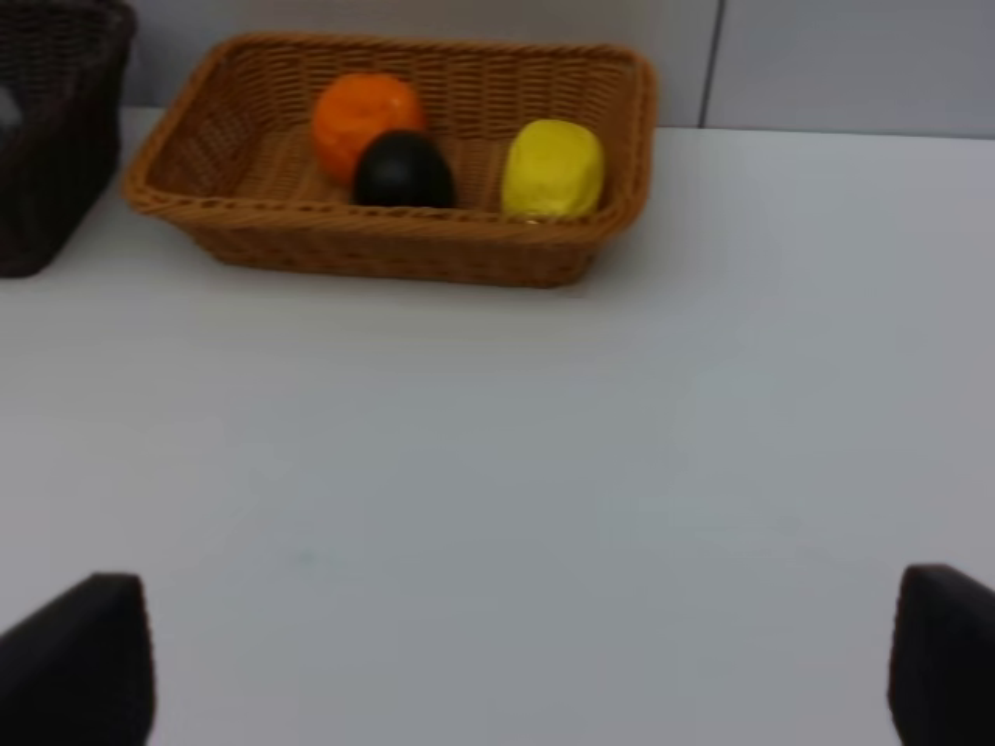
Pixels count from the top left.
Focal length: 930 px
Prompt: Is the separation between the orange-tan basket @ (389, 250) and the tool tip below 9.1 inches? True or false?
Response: False

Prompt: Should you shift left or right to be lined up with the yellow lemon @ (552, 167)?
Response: Right

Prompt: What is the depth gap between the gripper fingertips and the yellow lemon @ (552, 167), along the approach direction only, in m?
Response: 0.418 metres

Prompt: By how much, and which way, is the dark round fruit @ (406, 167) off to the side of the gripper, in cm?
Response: 5.2 centimetres to the left

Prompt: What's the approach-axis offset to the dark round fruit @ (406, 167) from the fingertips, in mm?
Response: 423 millimetres

